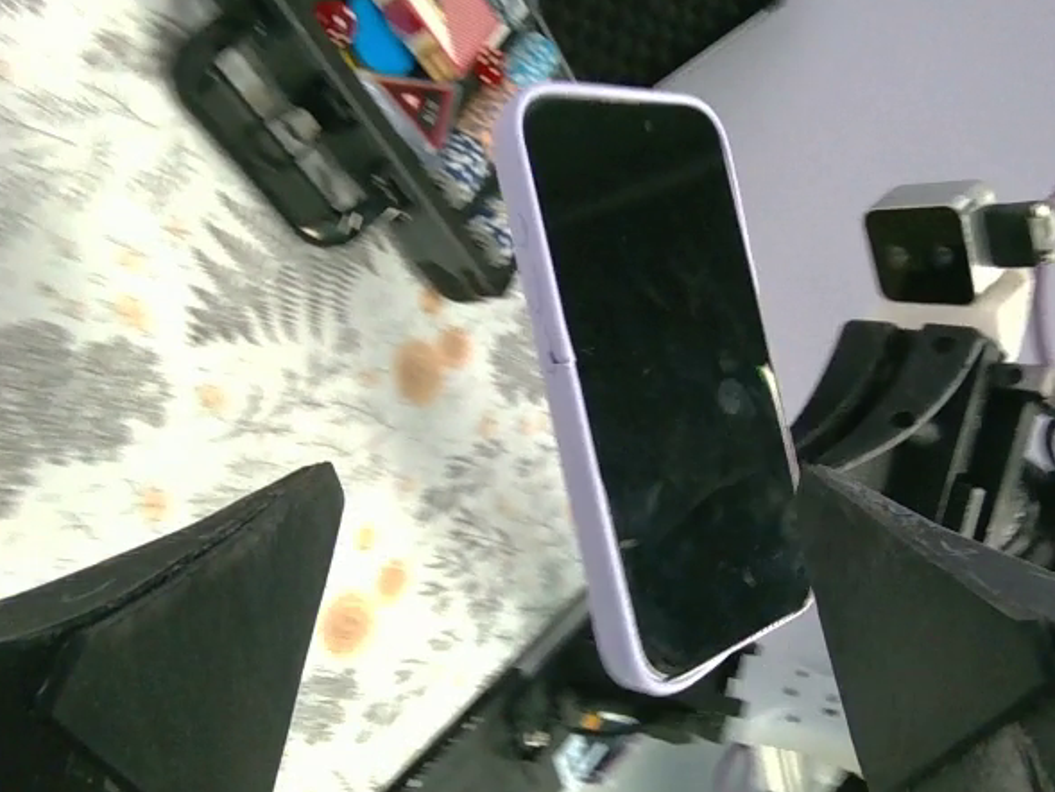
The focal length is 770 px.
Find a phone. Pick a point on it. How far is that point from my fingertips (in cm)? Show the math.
Where the fingertips would meet: pixel (567, 483), depth ≈ 14.9 cm
Phone: pixel (656, 378), depth ≈ 19.7 cm
Forward = object depth - fingertip depth = 19.7 - 14.9 = 4.8 cm
Right of the fingertips ≈ 2.2 cm
Down from the fingertips ≈ -2.1 cm
Total distance = √(forward² + right² + down²) = √(4.8² + 2.2² + (-2.1)²) = 5.7 cm
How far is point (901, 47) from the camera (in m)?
0.665
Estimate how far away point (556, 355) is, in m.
0.183
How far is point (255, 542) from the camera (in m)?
0.110
